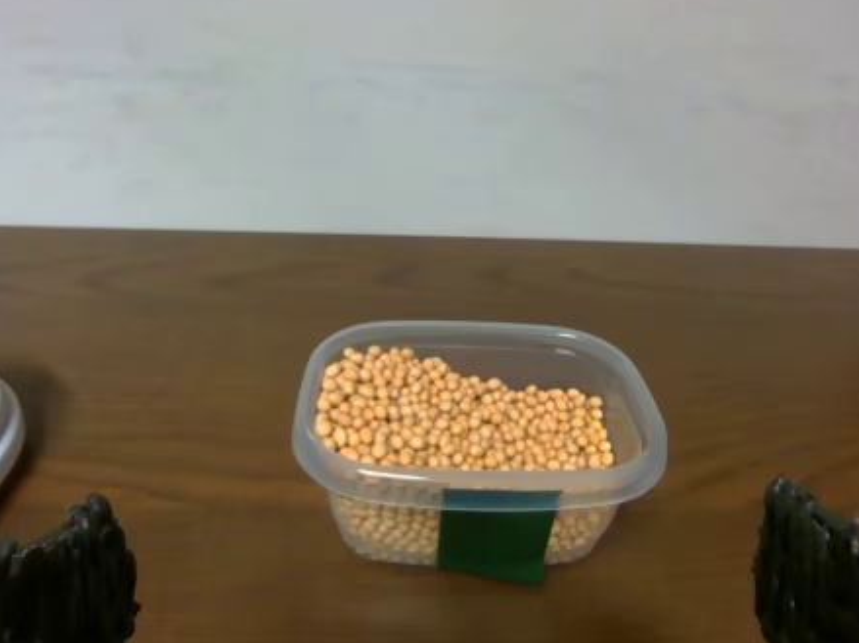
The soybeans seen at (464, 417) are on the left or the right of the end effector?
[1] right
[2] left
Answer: 1
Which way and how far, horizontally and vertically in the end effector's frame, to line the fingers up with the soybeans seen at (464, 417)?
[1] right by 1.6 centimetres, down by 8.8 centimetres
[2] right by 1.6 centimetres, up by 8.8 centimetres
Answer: 1
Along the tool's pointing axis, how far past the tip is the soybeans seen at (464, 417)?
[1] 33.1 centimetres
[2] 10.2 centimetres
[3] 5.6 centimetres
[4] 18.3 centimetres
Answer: 4
